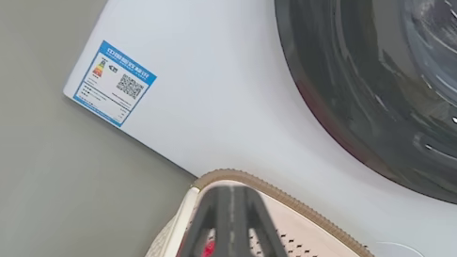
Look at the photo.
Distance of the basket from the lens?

Depth: 528 mm.

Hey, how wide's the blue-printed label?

Roughly 67 mm.

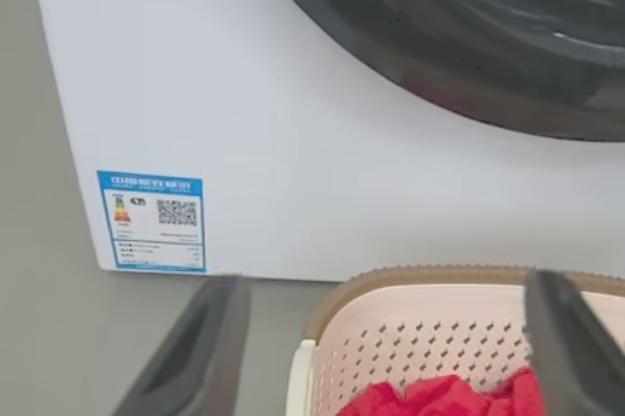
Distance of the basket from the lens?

Depth: 448 mm.

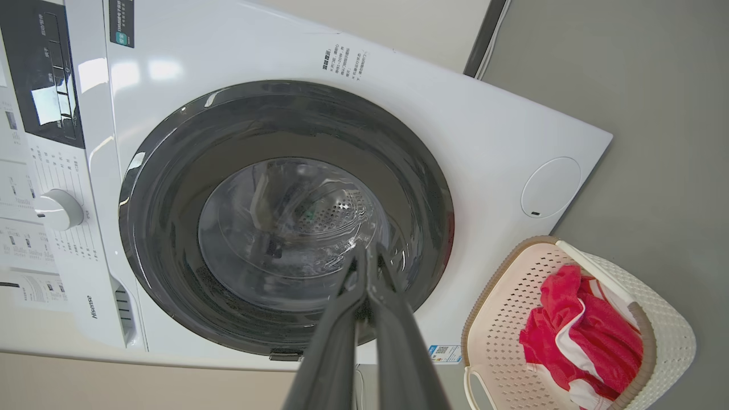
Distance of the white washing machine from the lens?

Depth: 340 mm.

